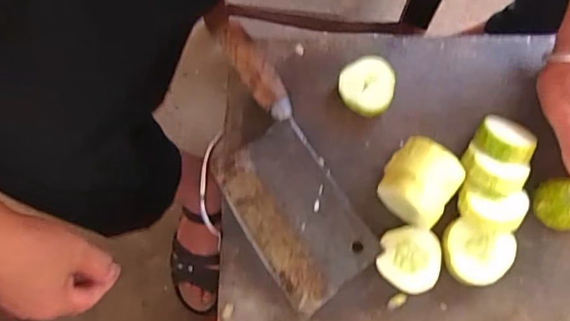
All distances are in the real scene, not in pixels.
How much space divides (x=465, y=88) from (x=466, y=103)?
0.046 feet

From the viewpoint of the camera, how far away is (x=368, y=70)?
43.0 centimetres

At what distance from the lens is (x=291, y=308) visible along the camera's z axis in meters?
0.399

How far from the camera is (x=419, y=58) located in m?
0.446

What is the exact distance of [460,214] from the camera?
0.382 meters

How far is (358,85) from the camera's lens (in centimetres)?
42.9

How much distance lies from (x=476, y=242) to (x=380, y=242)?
0.252 ft

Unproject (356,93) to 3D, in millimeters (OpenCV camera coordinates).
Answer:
(65, -61, 428)

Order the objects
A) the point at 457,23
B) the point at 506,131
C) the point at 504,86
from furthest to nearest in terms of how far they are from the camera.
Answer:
1. the point at 457,23
2. the point at 504,86
3. the point at 506,131

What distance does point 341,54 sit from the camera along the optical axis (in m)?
0.451

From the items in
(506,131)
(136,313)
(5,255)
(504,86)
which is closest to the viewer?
(5,255)

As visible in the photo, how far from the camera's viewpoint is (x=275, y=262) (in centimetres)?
40.8

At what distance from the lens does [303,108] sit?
44.1 cm

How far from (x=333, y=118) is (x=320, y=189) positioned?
0.073 m

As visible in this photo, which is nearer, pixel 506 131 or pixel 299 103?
pixel 506 131

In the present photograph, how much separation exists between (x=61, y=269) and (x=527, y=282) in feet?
1.224

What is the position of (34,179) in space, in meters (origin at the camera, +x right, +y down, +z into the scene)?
(-0.220, 0.017, 0.424)

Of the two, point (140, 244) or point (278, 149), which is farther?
point (140, 244)

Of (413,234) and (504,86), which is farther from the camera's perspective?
(504,86)

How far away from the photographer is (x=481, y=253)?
0.375 meters

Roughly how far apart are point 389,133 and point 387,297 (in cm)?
14.5

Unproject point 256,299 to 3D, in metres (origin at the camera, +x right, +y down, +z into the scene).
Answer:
(-0.024, 0.119, 0.404)

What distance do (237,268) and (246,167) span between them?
3.49 inches
